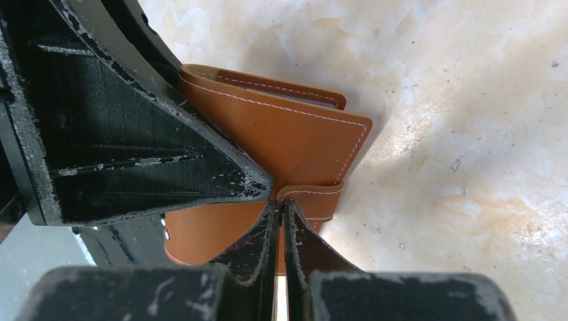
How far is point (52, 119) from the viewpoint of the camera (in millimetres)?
97

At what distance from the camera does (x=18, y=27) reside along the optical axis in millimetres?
81

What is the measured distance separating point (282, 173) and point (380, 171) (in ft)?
0.160

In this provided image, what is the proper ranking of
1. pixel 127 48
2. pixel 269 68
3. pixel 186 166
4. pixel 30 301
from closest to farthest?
pixel 30 301 → pixel 127 48 → pixel 186 166 → pixel 269 68

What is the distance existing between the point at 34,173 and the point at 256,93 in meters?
0.077

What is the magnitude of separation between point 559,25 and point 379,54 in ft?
0.212

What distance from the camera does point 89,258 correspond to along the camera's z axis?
1.013 ft

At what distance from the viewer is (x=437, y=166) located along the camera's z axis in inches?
5.41

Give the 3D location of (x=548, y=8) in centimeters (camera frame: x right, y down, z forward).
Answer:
(9.6, -5.5, 11.1)

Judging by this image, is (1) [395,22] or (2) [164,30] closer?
(1) [395,22]

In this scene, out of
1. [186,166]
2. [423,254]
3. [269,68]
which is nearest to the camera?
[186,166]

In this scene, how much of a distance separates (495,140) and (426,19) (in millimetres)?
58

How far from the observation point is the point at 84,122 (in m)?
0.105

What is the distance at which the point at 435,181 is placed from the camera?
5.47 inches

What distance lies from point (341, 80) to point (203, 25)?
101 millimetres

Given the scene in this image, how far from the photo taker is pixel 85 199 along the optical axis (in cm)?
11.8

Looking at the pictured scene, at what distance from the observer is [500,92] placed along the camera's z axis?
12.2cm

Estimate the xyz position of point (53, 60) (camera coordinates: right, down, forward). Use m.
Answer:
(-0.068, -0.029, 0.093)

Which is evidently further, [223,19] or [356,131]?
[223,19]

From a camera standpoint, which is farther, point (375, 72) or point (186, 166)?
point (375, 72)

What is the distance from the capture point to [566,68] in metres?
0.110

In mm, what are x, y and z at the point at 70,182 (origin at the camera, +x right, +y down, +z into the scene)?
(-74, 8, 110)

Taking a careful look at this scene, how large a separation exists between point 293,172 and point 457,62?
3.27 inches
